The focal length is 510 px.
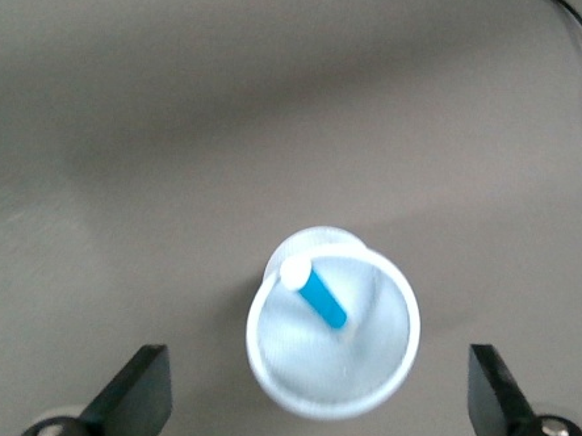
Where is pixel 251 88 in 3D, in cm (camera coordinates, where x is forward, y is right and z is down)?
(35.0, -2.7, -8.9)

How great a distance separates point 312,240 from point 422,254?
0.083 metres

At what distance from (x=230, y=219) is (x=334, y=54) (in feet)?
0.448

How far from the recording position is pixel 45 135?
34.7cm

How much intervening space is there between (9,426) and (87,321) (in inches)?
3.28

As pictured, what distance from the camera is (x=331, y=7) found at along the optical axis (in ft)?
1.140

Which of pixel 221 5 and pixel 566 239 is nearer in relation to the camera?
pixel 221 5

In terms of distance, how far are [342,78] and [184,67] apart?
10.8cm

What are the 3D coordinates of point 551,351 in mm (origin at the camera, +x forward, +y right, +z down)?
(377, 199, 103)

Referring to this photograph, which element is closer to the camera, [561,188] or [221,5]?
[221,5]

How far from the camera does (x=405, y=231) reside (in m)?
0.363

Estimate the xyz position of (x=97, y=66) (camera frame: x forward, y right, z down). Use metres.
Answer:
(0.344, -0.127, -0.101)

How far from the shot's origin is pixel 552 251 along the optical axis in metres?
0.371

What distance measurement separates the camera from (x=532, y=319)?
37.5 centimetres

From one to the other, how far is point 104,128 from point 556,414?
39.3 centimetres

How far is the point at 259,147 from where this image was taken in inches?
13.92

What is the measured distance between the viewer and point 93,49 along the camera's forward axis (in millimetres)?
343

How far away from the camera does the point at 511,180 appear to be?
0.364m

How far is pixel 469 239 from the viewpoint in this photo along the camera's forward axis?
1.202 feet

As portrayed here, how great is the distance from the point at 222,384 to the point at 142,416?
236mm
